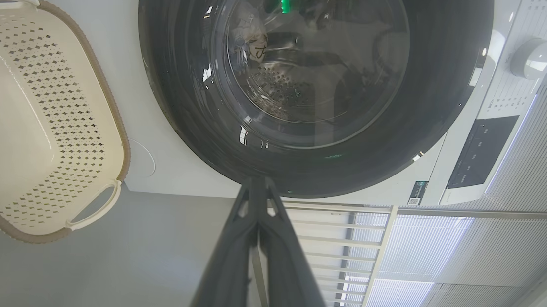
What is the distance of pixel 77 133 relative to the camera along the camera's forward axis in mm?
406

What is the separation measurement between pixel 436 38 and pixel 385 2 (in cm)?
8.0

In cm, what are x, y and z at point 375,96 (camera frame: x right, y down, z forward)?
(15.9, -8.8, 37.9)

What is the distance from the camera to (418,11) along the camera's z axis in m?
0.293

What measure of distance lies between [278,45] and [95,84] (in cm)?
30.1

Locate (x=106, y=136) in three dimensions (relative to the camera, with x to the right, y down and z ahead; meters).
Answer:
(-0.294, -0.030, 0.412)

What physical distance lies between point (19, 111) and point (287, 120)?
458 millimetres

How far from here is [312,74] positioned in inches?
15.96

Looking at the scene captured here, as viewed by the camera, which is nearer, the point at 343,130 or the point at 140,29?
the point at 140,29

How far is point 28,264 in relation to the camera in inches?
15.03

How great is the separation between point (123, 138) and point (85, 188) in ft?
0.341

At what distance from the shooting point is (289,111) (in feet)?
1.470

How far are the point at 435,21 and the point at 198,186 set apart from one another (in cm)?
50.0

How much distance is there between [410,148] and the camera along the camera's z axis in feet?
1.257

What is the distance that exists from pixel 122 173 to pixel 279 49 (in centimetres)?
34.8

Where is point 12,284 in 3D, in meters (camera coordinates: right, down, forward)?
(-0.411, 0.208, 0.353)

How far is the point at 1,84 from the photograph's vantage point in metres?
0.340

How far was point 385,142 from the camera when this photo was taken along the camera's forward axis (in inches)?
15.95

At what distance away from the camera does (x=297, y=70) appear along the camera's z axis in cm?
40.6

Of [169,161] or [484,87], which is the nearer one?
[484,87]
